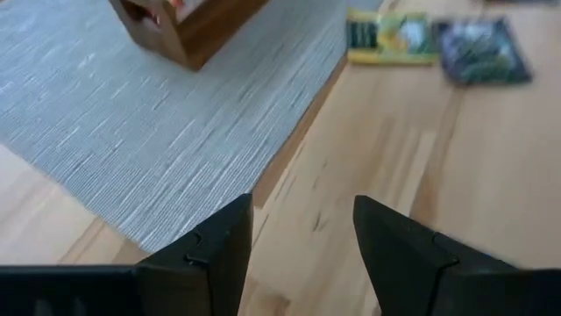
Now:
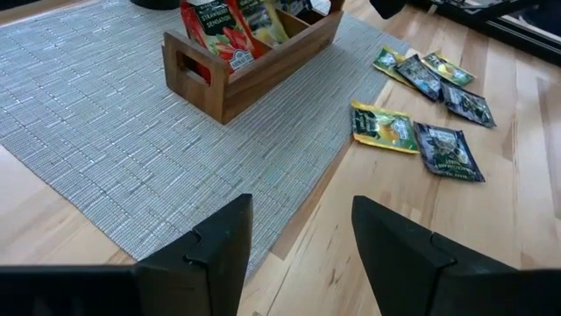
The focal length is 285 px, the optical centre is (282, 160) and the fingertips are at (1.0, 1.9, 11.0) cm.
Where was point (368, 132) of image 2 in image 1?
[367, 47]
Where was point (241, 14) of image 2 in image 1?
out of view
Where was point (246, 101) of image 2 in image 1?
[218, 39]
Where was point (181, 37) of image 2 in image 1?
out of view
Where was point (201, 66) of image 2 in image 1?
[144, 8]
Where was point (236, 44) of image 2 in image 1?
out of view
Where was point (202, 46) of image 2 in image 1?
out of view
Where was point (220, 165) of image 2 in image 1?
[192, 117]
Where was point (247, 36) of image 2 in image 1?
out of view
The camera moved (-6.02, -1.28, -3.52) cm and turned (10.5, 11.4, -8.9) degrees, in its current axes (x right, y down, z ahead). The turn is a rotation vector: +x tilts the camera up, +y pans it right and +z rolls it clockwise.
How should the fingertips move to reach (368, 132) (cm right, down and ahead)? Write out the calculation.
In image 1: (367, 47)
Lens distortion: small
Without the rotation = (367, 47) rotated by (-10.5, -11.4, 8.9) degrees = (316, 116)
Shift in x = 316 − 368 = -52 px
Pixels from centre = 316 − 282 = 34 px
Depth = (focal length × move right − pixels from centre × move ahead) / shift = (285 × (-6.02) − 34 × (-3.52)) / (-52) = (-1715.7 − (-119.68)) / (-52) = -1596.02 / (-52) = 30.7 cm
Right of the camera = (x − centre x) × depth / focal length = (368 − 282) × 30.7 / 285 = 9.3 cm
Down from the camera = (y − centre y) × depth / focal length = (132 − 160) × 30.7 / 285 = -3.0 cm
Offset = (right, down, depth) − fingertips = (9.3, -3.0, 30.7) − (1.0, 1.9, 11.0) = (8.3, -4.9, 19.7) cm
Would closing now pinch that exact spot? no
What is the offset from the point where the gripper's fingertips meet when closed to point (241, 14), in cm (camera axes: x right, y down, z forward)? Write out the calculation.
In image 1: out of view, so can't triangulate
Depth by eye ≈ 29.5 cm
Right of the camera = (x − centre x) × depth / focal length = (241 − 282) × 29.5 / 285 = -4.2 cm
Down from the camera = (y − centre y) × depth / focal length = (14 − 160) × 29.5 / 285 = -15.1 cm
Offset = (right, down, depth) − fingertips = (-4.2, -15.1, 29.5) − (1.0, 1.9, 11.0) = (-5.2, -17.0, 18.5) cm
Would closing now pinch that exact spot? no
